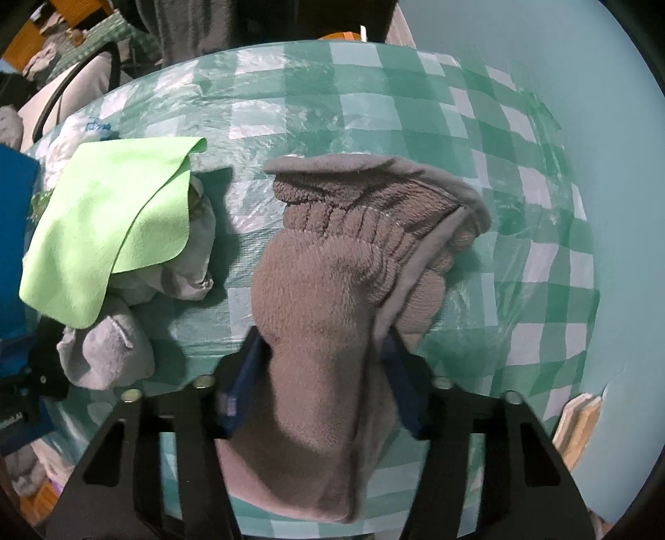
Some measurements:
1. how far away is the brown fleece sock at pixel (x=333, y=291) from the camera in this shot
I need it in inches.
Somewhere near 4.0 inches.
2. What is the distance between the camera and point (x=340, y=247) (inches)?
Roughly 4.3 inches from the viewpoint.
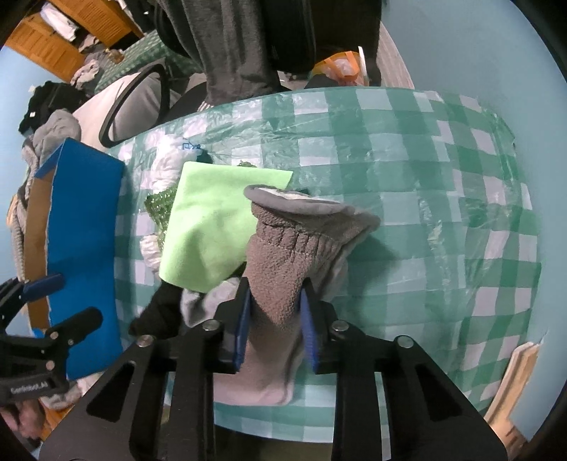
3. how far away is the taupe fleece sock at pixel (x=284, y=248) from the camera in this shot
I need it in inches.
Somewhere near 4.6 inches.
4. What is the distance between the camera and point (x=180, y=56) (inches)?
Roughly 39.9 inches from the viewpoint.
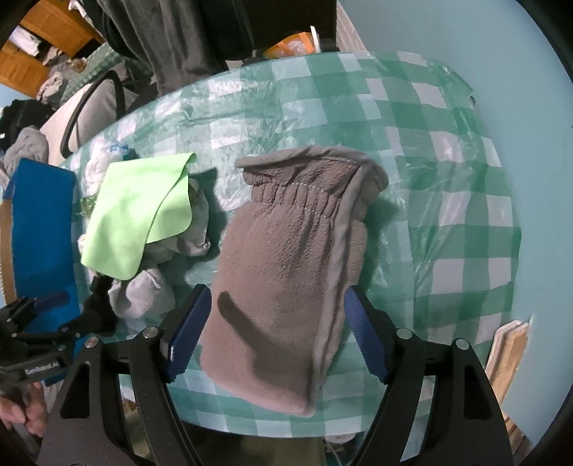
5. how far away is the table at pixel (x=442, y=239) from the camera in this shot
I need it in inches.
Somewhere near 5.7 inches.
6. What is the distance between the camera and the green cloth at pixel (x=140, y=212) (inches)?
Roughly 5.7 inches from the viewpoint.
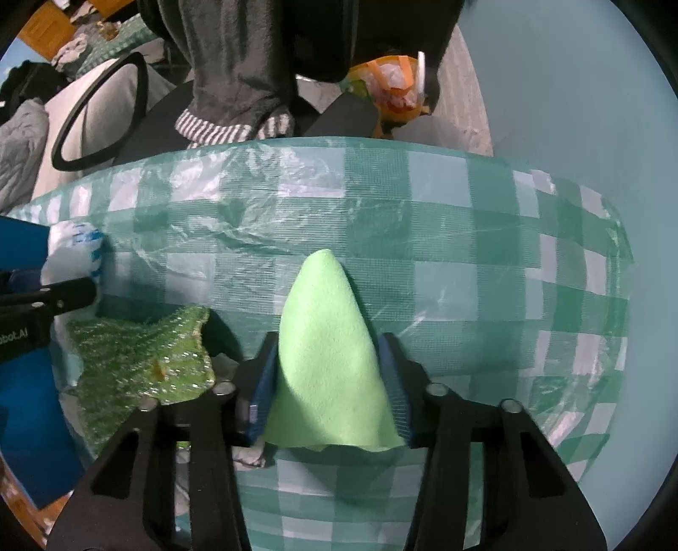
7. how far away is the sparkly green scouring sponge at pixel (x=140, y=360) from the camera in this shot
I need it in inches.
Somewhere near 3.9 inches.
8. What is the distance between the camera and the light green cloth at pixel (x=326, y=352) (inches)?
Roughly 4.1 inches from the viewpoint.
